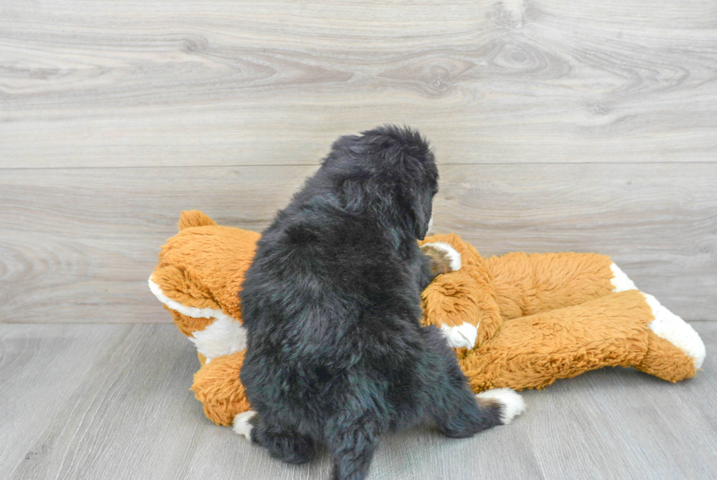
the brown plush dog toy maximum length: 58.0 centimetres
